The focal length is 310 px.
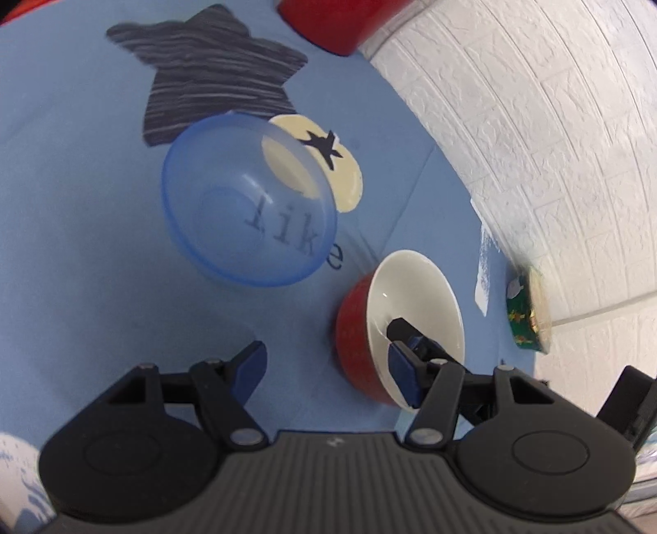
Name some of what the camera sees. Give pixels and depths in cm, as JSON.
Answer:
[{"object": "brick wall", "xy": [534, 144], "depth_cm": 38.5}]

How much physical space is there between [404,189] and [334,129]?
0.107 metres

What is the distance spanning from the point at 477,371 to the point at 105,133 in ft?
1.424

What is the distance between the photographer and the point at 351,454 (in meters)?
0.054

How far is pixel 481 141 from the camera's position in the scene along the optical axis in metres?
0.427

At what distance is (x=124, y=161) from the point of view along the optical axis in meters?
0.142

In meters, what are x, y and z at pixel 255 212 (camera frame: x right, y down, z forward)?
(-0.057, -0.040, 0.198)

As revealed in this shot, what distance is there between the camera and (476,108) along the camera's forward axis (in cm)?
39.5

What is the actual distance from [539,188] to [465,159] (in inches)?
5.52

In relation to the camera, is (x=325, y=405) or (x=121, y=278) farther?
(x=325, y=405)

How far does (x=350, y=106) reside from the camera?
0.318 metres

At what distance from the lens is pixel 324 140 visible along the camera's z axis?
269 mm

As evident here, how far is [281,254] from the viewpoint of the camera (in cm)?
20.3

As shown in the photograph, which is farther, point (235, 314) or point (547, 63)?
point (547, 63)

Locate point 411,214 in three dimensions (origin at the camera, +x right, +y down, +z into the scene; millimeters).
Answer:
(80, -65, 329)

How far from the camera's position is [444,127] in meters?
0.442

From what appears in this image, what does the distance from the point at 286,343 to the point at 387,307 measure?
0.084m

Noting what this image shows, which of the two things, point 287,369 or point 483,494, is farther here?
point 287,369
